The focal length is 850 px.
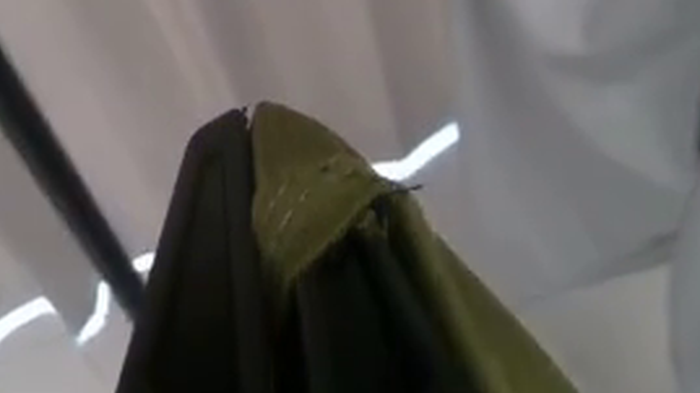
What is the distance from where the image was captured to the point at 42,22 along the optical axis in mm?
1080

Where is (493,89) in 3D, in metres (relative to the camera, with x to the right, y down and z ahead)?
(0.100, -0.079, 0.655)

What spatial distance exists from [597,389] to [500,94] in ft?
2.47

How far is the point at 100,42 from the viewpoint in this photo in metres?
1.15

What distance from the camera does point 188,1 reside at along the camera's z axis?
1.13 m

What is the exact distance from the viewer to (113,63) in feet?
3.90

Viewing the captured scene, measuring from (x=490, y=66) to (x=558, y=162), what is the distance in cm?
10.2

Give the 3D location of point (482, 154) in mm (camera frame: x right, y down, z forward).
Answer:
(103, -35, 728)

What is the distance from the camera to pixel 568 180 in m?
0.71

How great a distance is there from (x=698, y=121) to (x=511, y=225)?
0.764ft

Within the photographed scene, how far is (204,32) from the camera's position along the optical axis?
1189 millimetres

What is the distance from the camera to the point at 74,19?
110.1 centimetres

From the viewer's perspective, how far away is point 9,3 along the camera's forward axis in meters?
1.04

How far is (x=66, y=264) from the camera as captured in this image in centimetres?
140.0

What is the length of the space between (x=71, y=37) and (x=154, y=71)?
151 millimetres

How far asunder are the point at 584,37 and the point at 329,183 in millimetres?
516

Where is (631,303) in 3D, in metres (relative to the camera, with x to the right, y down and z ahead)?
(0.397, 0.154, 1.350)

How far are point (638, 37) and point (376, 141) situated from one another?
0.97m
